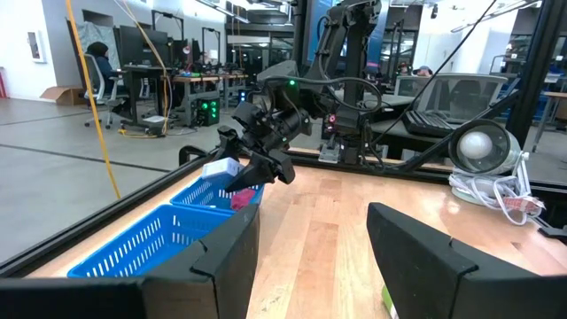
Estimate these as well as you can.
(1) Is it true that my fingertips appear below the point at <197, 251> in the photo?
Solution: No.
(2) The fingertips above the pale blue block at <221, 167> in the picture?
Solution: No.
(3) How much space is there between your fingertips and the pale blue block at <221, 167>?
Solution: Estimated at 37.8 centimetres.
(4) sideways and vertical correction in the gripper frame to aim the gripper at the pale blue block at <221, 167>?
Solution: Move 11.6 centimetres left and 11.2 centimetres down.
